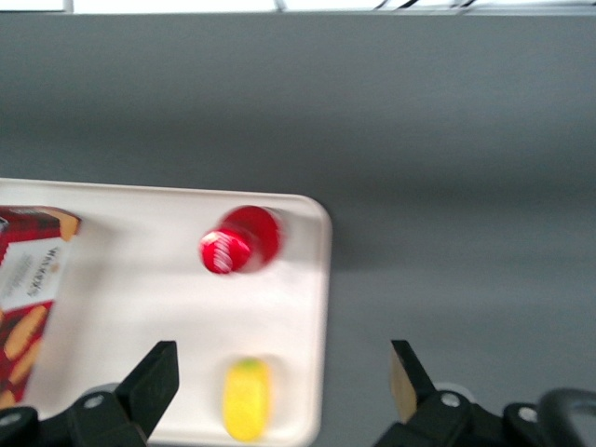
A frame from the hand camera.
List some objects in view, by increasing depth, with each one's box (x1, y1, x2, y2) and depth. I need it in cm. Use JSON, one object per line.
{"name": "red bottle", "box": [199, 206, 282, 274], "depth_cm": 23.9}
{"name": "red cookie box", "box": [0, 206, 80, 409], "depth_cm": 32.3}
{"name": "yellow plastic fruit", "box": [223, 359, 271, 442], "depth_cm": 33.6}
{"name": "white tray", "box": [0, 179, 331, 447], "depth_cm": 38.2}

